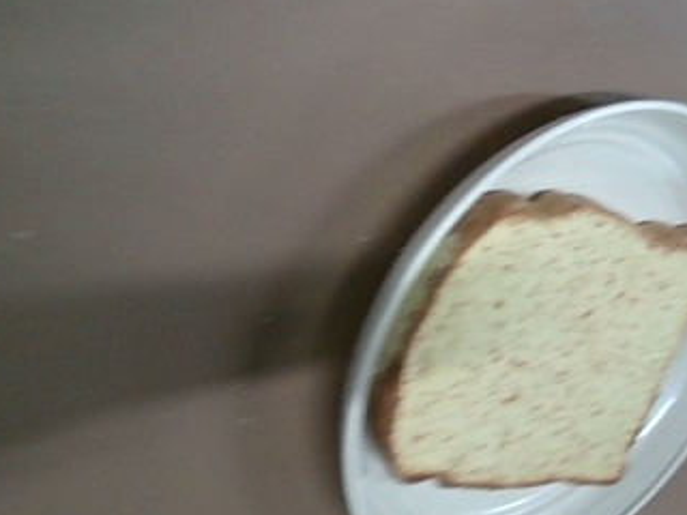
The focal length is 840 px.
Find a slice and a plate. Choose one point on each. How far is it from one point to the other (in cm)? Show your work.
Slice: at (550, 327), depth ≈ 30.1 cm
Plate: at (655, 159), depth ≈ 31.7 cm
Offset in the image plane ≈ 7.5 cm
Depth offset = 31.7 - 30.1 = 1.6 cm
Straight-line distance = √(offset in the image plane² + depth offset²) = √(7.5² + 1.6²) = 7.7 cm
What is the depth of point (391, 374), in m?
0.264
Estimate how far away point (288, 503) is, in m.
0.288
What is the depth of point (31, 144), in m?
0.197
